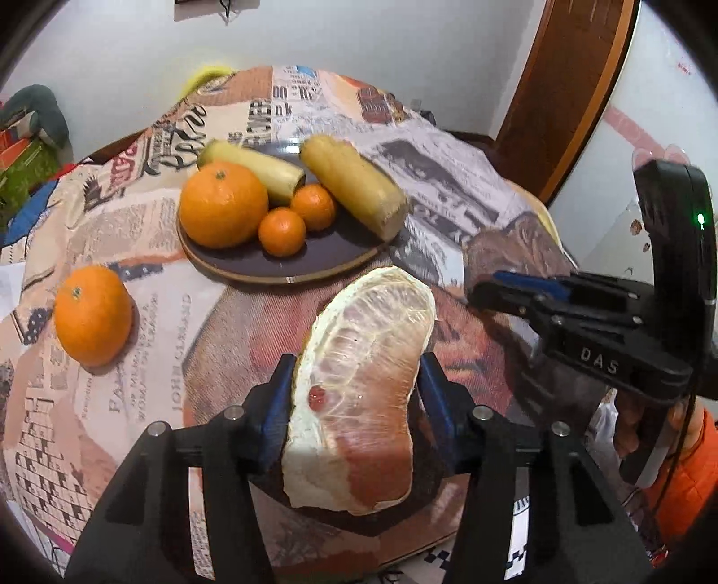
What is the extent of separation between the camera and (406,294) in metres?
0.128

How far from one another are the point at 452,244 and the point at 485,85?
215.7 centimetres

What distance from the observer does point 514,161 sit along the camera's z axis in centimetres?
178.7

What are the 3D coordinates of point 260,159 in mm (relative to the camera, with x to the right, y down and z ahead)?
(-83, -109, 203)

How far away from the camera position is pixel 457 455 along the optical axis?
2.48 inches

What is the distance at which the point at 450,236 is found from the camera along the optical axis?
0.227 metres

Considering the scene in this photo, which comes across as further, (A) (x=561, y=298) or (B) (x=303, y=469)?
(A) (x=561, y=298)

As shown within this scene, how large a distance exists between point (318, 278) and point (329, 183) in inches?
2.77

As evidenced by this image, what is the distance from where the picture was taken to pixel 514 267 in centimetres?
22.0

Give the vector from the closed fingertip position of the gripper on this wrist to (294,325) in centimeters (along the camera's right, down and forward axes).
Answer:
(-3.8, -1.4, 2.6)

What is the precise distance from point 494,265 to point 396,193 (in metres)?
0.108

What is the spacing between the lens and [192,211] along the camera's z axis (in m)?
0.149

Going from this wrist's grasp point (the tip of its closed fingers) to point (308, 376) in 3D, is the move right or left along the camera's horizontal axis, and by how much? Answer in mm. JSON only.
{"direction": "left", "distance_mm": 19}

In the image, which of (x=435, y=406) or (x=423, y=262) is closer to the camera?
(x=435, y=406)

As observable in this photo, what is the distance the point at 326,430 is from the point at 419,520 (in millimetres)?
75

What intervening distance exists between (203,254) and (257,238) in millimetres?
44

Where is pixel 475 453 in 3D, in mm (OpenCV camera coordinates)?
(32, 46, 62)

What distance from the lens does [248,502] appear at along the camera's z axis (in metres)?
0.046

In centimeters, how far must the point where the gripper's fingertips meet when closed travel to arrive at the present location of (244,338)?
6.8

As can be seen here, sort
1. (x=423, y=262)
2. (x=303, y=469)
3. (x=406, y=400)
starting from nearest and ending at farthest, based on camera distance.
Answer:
1. (x=303, y=469)
2. (x=406, y=400)
3. (x=423, y=262)

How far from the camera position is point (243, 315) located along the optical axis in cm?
15.7

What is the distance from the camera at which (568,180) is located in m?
0.957

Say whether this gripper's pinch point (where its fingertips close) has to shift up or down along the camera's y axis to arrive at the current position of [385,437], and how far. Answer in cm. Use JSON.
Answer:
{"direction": "down", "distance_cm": 2.0}

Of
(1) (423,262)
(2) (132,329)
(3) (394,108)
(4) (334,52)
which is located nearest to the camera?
(2) (132,329)

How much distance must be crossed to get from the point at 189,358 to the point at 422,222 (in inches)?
8.11

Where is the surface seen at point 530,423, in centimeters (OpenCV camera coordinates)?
(10.3, 8.1, 13.0)
